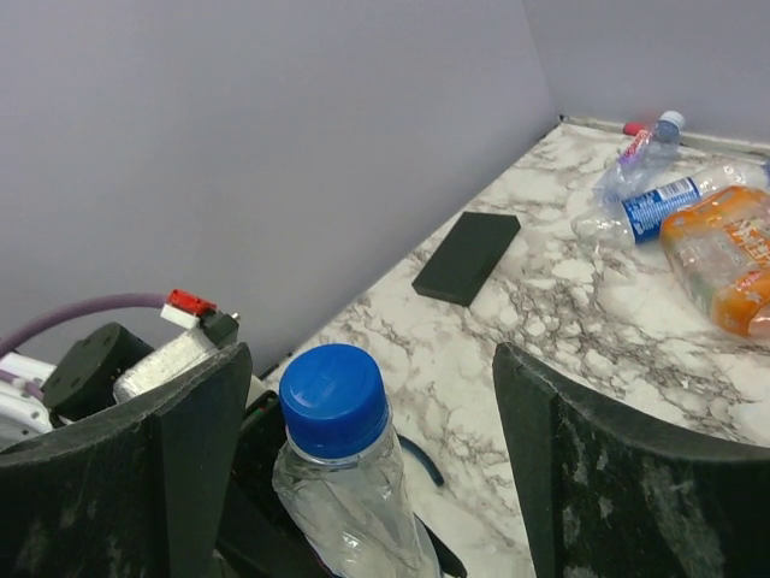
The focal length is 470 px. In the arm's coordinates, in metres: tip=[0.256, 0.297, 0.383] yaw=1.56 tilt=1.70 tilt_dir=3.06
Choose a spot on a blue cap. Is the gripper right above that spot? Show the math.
Blue cap: pixel (332, 397)
Going straight down, the gripper lands at: (370, 354)
Gap right in the image ≈ -0.008 m
Gap up in the image ≈ -0.019 m
Image right, in the arm's axes = (cos(yaw), sin(yaw)) = (cos(1.56), sin(1.56)) = (0.011, 1.000)
Image up, in the arm's axes = (-sin(yaw), cos(yaw)) = (-1.000, 0.011)
Move = gap right * image right + gap up * image up = -0.008 * (0.011, 1.000) + (-0.019) * (-1.000, 0.011) = (0.019, -0.008) m
New position = tip + move = (0.256, 0.297) + (0.019, -0.008) = (0.275, 0.289) m
Length of the move = sqrt(0.019^2 + (-0.008)^2) = 0.021 m
Lined up (within 0.02 m)? 0.021 >= 0.02, so no
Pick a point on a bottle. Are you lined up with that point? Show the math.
Bottle: pixel (338, 475)
Going straight down, the gripper lands at: (370, 354)
Gap right in the image ≈ -0.023 m
Gap up in the image ≈ -0.025 m
Image right, in the arm's axes = (cos(yaw), sin(yaw)) = (cos(1.56), sin(1.56)) = (0.011, 1.000)
Image up, in the arm's axes = (-sin(yaw), cos(yaw)) = (-1.000, 0.011)
Move = gap right * image right + gap up * image up = -0.023 * (0.011, 1.000) + (-0.025) * (-1.000, 0.011) = (0.025, -0.023) m
New position = tip + move = (0.256, 0.297) + (0.025, -0.023) = (0.281, 0.274) m
Length of the move = sqrt(0.025^2 + (-0.023)^2) = 0.034 m
Lined up (within 0.02 m)? 0.034 >= 0.02, so no
